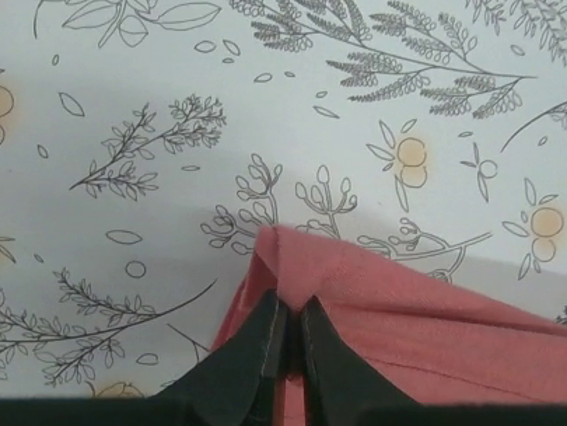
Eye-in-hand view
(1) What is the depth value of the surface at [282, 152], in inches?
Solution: approximately 7.4 inches
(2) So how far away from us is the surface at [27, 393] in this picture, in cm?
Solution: approximately 17.7 centimetres
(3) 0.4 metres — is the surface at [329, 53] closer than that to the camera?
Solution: yes
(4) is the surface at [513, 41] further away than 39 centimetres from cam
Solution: no
